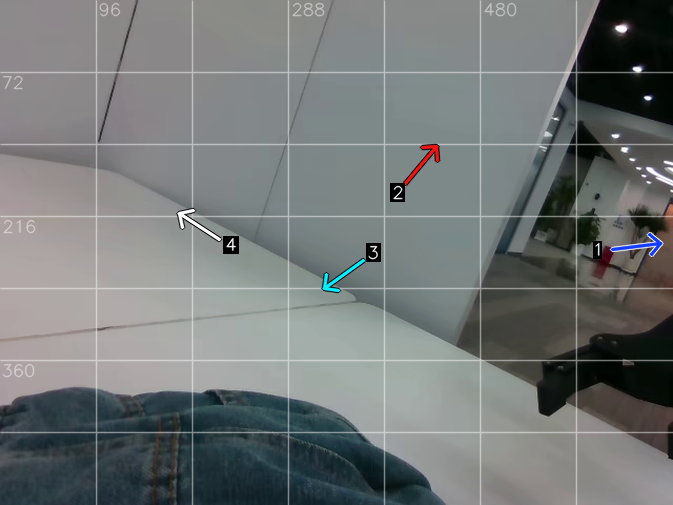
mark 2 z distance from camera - 96.0 centimeters.
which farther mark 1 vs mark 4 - Mark 1.
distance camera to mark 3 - 92.4 centimeters.
